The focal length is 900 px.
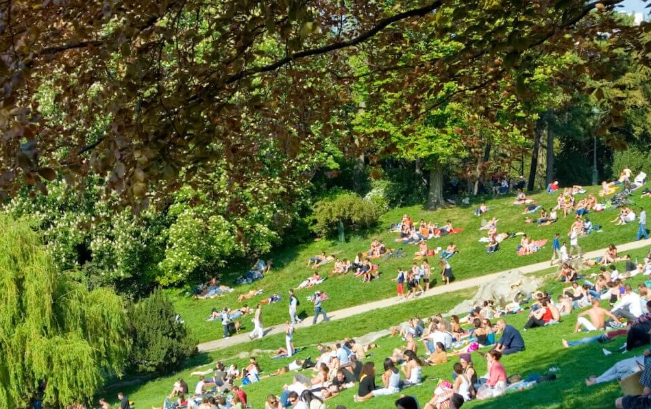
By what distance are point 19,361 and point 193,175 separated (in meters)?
19.7

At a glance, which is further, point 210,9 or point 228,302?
point 228,302

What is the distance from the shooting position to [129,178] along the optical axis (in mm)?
6700

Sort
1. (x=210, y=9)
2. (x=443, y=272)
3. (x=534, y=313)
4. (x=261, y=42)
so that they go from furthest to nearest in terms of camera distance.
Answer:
(x=443, y=272) > (x=534, y=313) > (x=210, y=9) > (x=261, y=42)

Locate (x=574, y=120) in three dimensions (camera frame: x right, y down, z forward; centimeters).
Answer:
(1508, -510, 5383)

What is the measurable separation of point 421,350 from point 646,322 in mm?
8087

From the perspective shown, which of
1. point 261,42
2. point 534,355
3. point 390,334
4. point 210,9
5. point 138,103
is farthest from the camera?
point 390,334

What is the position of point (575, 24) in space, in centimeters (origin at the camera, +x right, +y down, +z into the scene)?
(299, -216, 1061)

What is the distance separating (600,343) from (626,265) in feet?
33.1

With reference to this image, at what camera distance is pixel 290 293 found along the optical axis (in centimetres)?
3314

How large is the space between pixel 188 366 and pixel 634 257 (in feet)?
49.1

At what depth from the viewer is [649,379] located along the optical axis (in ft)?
35.3

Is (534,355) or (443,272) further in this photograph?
(443,272)

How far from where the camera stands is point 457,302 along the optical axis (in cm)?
3031

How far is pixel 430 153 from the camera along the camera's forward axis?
42452mm

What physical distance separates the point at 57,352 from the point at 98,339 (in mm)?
1782

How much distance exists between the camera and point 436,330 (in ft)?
69.7

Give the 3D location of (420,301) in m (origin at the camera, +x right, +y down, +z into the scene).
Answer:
(3.34, 3.43, 31.68)

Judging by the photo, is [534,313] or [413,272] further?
[413,272]

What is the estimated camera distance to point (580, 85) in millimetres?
9521

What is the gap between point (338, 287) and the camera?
123ft

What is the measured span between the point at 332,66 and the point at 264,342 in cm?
2256

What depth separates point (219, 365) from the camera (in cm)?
2617
